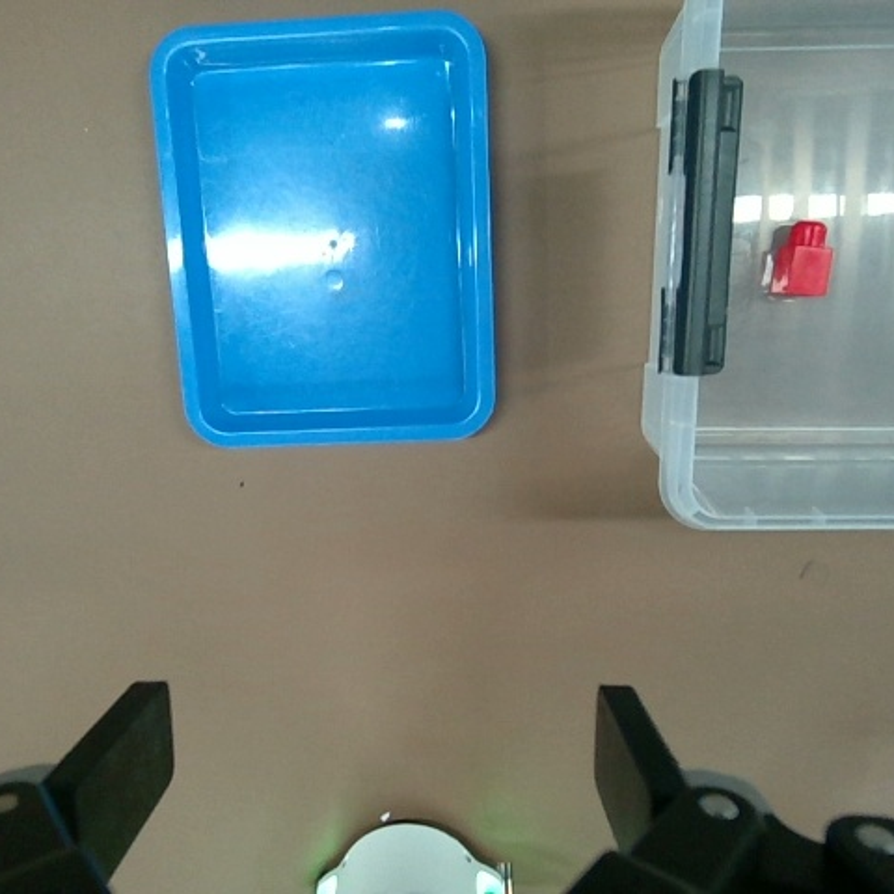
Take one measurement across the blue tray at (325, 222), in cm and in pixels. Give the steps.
Physical size ≈ 26.5 cm
Opposite edges: (166, 241), (489, 223)
Size in the image = √((489 − 166)² + (241 − 223)²) = 324 px
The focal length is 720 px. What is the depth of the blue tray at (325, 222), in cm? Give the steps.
Distance from the camera = focal length × physical size / size in the image = 720 × 26.5 / 324 = 58.9 cm
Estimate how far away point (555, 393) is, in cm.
63.1
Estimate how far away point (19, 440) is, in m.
0.654
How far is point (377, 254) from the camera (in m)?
0.612
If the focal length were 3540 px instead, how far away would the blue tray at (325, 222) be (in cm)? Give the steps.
Distance from the camera = focal length × physical size / size in the image = 3540 × 26.5 / 324 = 289.5 cm
